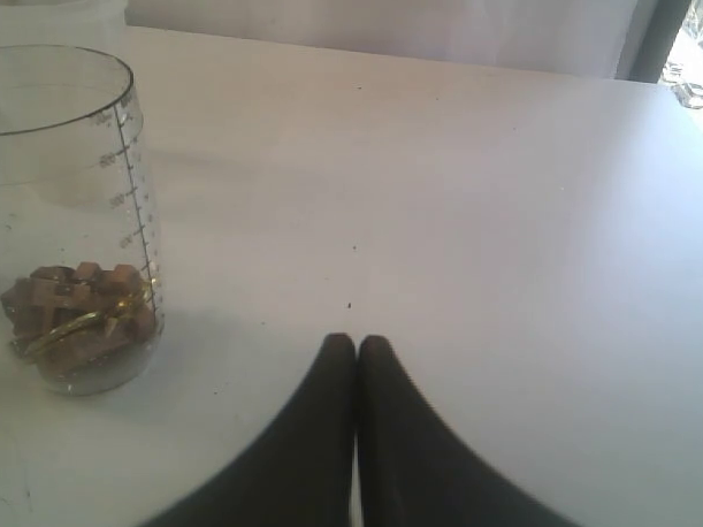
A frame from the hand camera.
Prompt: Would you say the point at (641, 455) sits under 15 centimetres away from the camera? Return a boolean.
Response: false

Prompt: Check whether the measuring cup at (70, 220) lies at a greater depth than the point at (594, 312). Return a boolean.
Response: false

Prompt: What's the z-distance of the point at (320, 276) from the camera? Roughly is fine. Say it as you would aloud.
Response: thirty-seven centimetres

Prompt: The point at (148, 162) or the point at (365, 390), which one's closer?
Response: the point at (365, 390)

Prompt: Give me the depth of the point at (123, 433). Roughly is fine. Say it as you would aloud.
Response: twenty-seven centimetres

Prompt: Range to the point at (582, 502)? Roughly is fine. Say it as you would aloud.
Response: twenty-six centimetres

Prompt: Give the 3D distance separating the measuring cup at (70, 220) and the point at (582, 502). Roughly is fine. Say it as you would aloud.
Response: twenty-five centimetres

